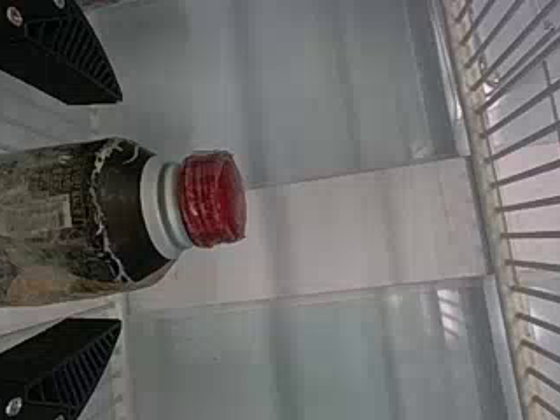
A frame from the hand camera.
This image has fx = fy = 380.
Q1. Given pixel [447, 189] and the bottle at [51, 224], return the one closer to the camera.
A1. the bottle at [51, 224]

Q2. Now find how far the bottle at [51, 224] is from pixel [91, 149]. (Unit: mm) Roughly is fine. Write numbers in words.
A2. thirty-two millimetres

Q3. Depth estimate for pixel [354, 116], please. (Unit: mm) Roughly is fine. Write numbers in words.
A3. two hundred ninety-eight millimetres

Q4. Tell me the distance from the viewpoint to pixel [154, 200]. (Unit: mm) Roughly is fine. Write numbers in words.
A4. one hundred thirty-nine millimetres

Q5. camera-to-pixel [443, 298] minus camera-to-pixel [91, 149]? (Unit: mm) Roughly is fine. Write numbers in words.
A5. one hundred thirty-eight millimetres

